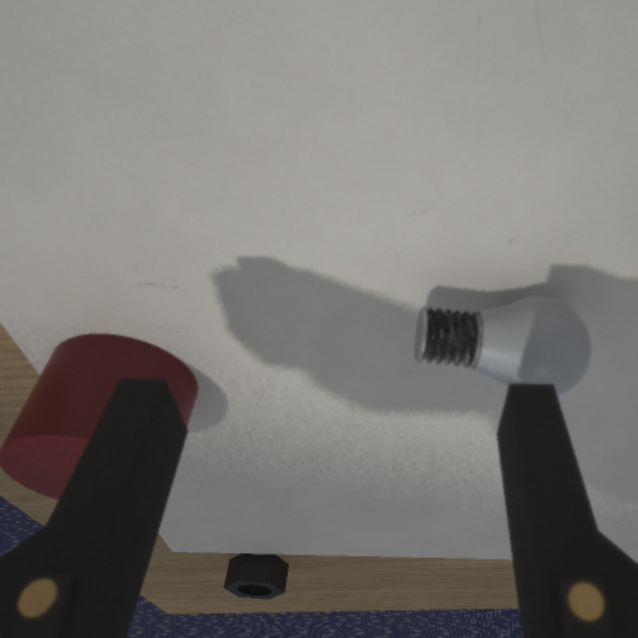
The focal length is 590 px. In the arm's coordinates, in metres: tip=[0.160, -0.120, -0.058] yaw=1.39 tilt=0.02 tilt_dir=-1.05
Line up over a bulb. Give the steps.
Bulb: at (510, 342)
Spot straight below the gripper: (356, 261)
Gap right in the picture ≈ 0.036 m
Gap up in the picture ≈ -0.007 m
Picture right, in the arm's axes = (cos(yaw), sin(yaw)) = (cos(1.39), sin(1.39)) = (0.180, 0.984)
Picture up, in the arm's axes = (-sin(yaw), cos(yaw)) = (-0.984, 0.180)
Move = gap right · picture right + gap up · picture up = 0.036 · (0.180, 0.984) + (-0.007) · (-0.984, 0.180) = (0.013, 0.034) m
New position = tip + move = (0.160, -0.120) + (0.013, 0.034) = (0.173, -0.086) m
Distance to move = √(0.013² + 0.034²) = 0.036 m
Lined up before the move (within 0.02 m)? 0.036 ≥ 0.02, so no
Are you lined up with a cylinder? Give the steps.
Cylinder: at (81, 403)
Spot straight below the gripper: (356, 261)
Gap right in the picture ≈ -0.069 m
Gap up in the picture ≈ -0.031 m
Picture right, in the arm's axes = (cos(yaw), sin(yaw)) = (cos(1.39), sin(1.39)) = (0.180, 0.984)
Picture up, in the arm's axes = (-sin(yaw), cos(yaw)) = (-0.984, 0.180)
Move = gap right · picture right + gap up · picture up = -0.069 · (0.180, 0.984) + (-0.031) · (-0.984, 0.180) = (0.018, -0.073) m
New position = tip + move = (0.160, -0.120) + (0.018, -0.073) = (0.178, -0.193) m
Distance to move = √(0.018² + (-0.073)²) = 0.075 m
Lined up (within 0.02 m)? 0.075 ≥ 0.02, so no
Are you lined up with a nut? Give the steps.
Nut: at (256, 574)
Spot straight below the gripper: (356, 261)
Gap right in the picture ≈ -0.055 m
Gap up in the picture ≈ -0.201 m
Picture right, in the arm's axes = (cos(yaw), sin(yaw)) = (cos(1.39), sin(1.39)) = (0.180, 0.984)
Picture up, in the arm's axes = (-sin(yaw), cos(yaw)) = (-0.984, 0.180)
Move = gap right · picture right + gap up · picture up = -0.055 · (0.180, 0.984) + (-0.201) · (-0.984, 0.180) = (0.188, -0.090) m
New position = tip + move = (0.160, -0.120) + (0.188, -0.090) = (0.348, -0.210) m
Distance to move = √(0.188² + (-0.090)²) = 0.208 m
Lined up (within 0.02 m)? 0.208 ≥ 0.02, so no
